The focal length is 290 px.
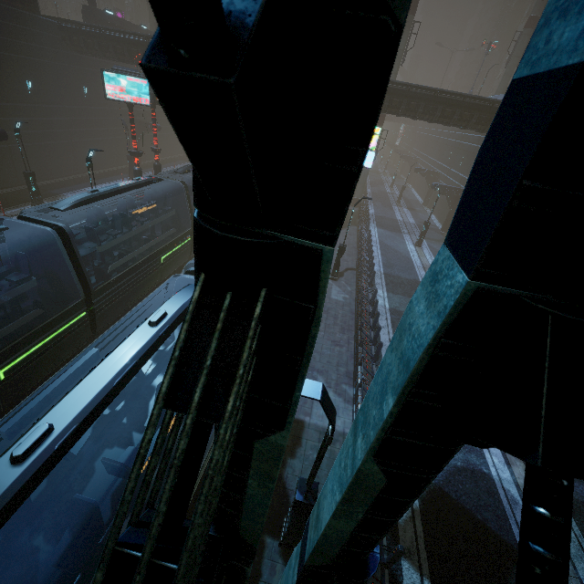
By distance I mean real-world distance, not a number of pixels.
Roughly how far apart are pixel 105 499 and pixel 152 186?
53.2 ft

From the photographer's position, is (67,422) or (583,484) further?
(583,484)

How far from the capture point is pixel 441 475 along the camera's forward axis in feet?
31.8

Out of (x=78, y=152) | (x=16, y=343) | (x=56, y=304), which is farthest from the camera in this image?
(x=78, y=152)

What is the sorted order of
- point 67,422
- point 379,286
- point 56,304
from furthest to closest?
point 379,286 > point 56,304 > point 67,422

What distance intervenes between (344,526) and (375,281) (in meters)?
19.8

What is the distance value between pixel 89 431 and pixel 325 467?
22.2 feet

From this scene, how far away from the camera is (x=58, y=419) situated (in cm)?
405

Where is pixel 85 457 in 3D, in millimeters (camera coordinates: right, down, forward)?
(-3879, 3108, 5480)

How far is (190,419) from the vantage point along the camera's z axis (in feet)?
2.97

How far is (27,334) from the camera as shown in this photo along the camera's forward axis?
911cm

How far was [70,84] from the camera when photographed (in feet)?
87.7

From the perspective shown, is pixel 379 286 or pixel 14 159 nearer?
pixel 379 286

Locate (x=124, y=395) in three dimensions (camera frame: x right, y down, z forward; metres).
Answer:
(-3.55, 2.20, 6.20)

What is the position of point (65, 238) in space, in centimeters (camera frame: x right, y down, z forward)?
(-791, -186, 1019)

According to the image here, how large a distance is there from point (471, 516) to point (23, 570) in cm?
1069

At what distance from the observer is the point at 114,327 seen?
14344 millimetres

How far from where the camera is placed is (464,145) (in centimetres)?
3528

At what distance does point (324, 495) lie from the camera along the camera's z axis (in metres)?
2.08

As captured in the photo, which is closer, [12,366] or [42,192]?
[12,366]

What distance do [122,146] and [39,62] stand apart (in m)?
11.1

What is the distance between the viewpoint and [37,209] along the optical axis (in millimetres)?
21422

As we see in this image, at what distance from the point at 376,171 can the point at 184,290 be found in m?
69.6
